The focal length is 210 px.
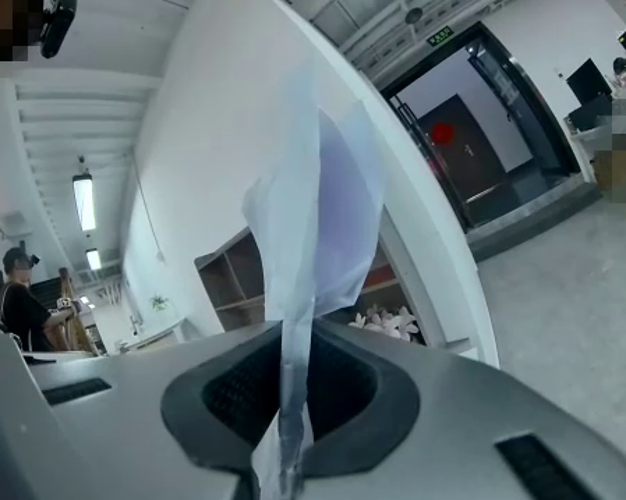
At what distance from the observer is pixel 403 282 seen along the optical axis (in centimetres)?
43.5

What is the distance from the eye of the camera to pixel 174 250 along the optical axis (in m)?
1.462

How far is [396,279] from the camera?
44.1 centimetres

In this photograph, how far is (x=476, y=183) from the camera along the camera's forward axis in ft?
9.155

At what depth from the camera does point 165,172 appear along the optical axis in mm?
1263

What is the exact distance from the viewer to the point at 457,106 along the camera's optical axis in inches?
99.57

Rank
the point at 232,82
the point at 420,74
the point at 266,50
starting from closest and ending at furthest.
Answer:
the point at 266,50, the point at 232,82, the point at 420,74

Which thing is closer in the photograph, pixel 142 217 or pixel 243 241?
pixel 243 241

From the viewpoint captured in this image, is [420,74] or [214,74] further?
[420,74]

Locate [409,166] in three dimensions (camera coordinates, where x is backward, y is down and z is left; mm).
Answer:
(-546, -232, -278)

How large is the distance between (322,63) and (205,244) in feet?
3.509

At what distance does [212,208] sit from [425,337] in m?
1.037

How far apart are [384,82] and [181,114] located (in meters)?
2.645

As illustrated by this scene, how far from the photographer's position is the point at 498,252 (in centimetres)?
232.8

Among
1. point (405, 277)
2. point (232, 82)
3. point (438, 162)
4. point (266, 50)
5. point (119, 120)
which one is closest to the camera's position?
point (405, 277)

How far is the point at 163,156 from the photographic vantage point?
1.230 metres

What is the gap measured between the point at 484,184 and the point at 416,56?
2.163 metres

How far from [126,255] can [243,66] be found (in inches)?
160.83

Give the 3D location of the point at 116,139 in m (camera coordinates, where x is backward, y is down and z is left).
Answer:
(-1.411, -1.017, 1.940)

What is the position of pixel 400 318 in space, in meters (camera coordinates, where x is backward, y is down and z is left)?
(-0.482, 0.165, -0.207)

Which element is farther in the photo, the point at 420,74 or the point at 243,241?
the point at 420,74

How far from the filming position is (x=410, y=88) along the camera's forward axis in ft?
8.866

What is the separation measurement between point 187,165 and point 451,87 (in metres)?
3.821
